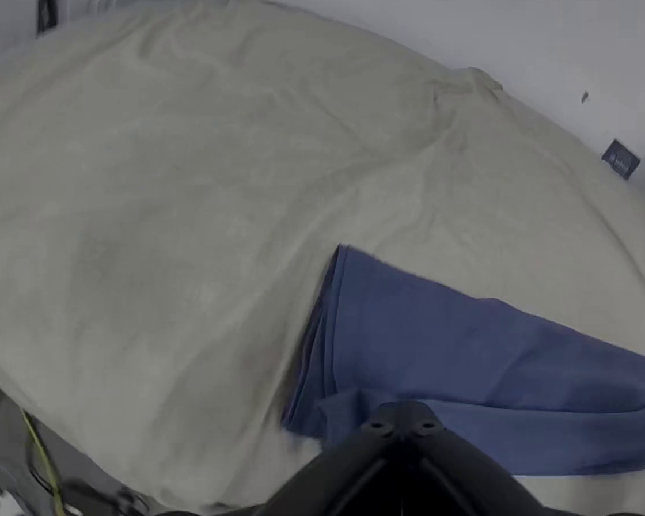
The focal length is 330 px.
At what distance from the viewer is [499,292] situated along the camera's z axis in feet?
0.944

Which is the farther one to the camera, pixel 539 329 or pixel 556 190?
pixel 556 190

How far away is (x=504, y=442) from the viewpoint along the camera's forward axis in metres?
0.185

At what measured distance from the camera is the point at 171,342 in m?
0.193

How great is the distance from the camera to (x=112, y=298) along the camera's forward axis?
199 millimetres

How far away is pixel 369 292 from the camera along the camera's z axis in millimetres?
243

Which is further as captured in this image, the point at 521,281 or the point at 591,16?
the point at 591,16

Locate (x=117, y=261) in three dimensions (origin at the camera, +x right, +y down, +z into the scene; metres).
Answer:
(-0.151, 0.002, 0.214)

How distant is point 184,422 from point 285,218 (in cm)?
17.5

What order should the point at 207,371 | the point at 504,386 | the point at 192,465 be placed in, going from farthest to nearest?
the point at 504,386 > the point at 207,371 > the point at 192,465

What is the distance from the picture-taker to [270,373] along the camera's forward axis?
0.649ft

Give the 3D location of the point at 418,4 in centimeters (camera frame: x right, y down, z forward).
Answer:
(27.4, -86.9, 86.9)

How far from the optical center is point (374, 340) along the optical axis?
0.220m

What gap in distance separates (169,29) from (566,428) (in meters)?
0.854

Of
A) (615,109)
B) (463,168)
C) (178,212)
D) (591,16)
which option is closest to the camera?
(178,212)

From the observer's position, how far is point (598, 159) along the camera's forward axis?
0.833m

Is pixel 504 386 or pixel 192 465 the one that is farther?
pixel 504 386

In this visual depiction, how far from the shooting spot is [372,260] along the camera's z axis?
0.859ft

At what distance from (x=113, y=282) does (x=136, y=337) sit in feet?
0.148

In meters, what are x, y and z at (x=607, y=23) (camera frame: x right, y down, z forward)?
(0.912, -0.840, 0.622)

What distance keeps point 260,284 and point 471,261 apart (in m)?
0.207

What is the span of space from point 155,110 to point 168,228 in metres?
0.185

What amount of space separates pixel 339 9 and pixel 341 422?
126.2 cm
